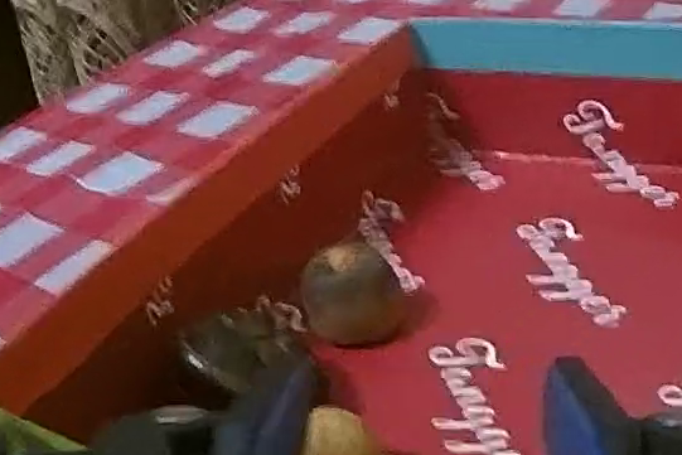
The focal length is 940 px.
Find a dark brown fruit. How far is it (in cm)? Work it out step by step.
Pixel: (356, 303)
Edge pixels: (334, 244), (368, 345)
Apparent span = sqrt((368 - 334)^2 + (345 - 244)^2) = 107 px
Actual span: about 3.2 cm
Depth = focal length * actual span / apparent span = 940 * 3.2 / 107 = 28.1 cm
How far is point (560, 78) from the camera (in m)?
0.36
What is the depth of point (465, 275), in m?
0.31
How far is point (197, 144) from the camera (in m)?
0.45
